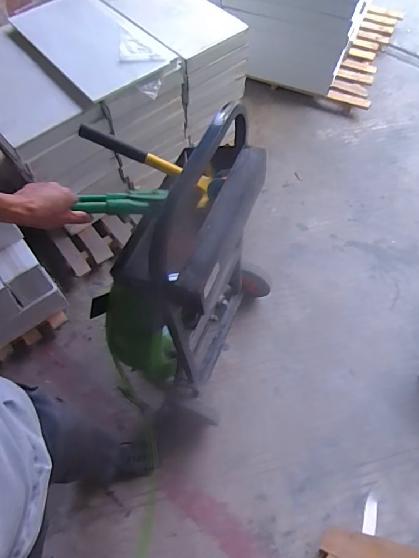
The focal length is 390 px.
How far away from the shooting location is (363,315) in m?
1.61

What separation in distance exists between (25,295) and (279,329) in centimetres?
98.0

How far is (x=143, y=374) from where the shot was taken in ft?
4.88

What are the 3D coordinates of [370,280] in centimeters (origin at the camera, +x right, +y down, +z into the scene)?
(70.2, 0.6, 171.3)

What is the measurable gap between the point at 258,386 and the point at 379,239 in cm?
89.8

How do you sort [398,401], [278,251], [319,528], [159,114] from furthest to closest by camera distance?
[278,251], [159,114], [398,401], [319,528]

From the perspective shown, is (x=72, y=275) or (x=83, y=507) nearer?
(x=83, y=507)

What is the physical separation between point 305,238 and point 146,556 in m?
1.39

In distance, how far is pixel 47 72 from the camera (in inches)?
60.52

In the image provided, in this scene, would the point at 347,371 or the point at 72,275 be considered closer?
the point at 347,371

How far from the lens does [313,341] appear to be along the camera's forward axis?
5.147 ft

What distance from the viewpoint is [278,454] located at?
135.1 centimetres

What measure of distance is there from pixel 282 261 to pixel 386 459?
868 millimetres

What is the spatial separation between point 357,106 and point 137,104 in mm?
1382

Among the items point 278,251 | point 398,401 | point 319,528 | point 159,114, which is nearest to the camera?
point 319,528

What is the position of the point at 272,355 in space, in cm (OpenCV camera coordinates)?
(25.0, 30.2, 154.9)

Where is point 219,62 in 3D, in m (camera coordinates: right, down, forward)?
(0.039, -0.861, 1.557)

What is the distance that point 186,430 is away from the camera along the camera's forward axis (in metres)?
1.33

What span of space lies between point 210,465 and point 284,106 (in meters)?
1.98

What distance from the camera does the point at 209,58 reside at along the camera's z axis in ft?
5.01

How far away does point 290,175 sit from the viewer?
2.03m

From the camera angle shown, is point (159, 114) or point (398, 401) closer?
point (398, 401)

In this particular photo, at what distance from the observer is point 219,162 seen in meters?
0.91
